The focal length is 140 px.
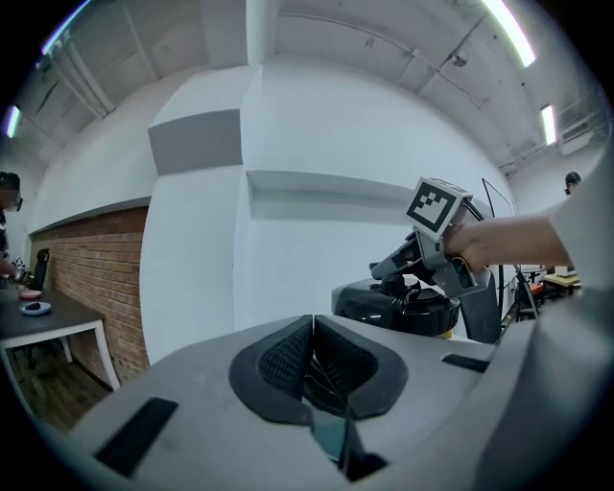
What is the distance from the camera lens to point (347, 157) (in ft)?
1.885

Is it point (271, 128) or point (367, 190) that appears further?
point (367, 190)

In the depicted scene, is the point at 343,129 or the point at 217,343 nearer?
the point at 217,343

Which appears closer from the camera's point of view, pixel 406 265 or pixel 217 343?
pixel 217 343

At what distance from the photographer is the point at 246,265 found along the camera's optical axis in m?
0.543

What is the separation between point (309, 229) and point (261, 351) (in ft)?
2.052

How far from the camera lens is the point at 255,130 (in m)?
0.515

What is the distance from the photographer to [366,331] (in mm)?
78

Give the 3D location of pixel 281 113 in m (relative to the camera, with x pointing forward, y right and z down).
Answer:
(0.561, -0.136, -0.649)

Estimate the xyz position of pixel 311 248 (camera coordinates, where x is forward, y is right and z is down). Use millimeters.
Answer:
(658, 10, 17)

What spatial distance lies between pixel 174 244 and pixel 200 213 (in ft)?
0.453

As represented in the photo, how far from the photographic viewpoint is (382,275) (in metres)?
0.229

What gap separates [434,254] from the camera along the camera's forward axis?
14.9cm

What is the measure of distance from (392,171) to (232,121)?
0.718m

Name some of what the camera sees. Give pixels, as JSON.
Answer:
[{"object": "lid", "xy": [394, 307]}]

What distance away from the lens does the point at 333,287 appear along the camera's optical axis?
0.648 metres

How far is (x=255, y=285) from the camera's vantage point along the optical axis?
58.9cm

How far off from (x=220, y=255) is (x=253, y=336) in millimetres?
411
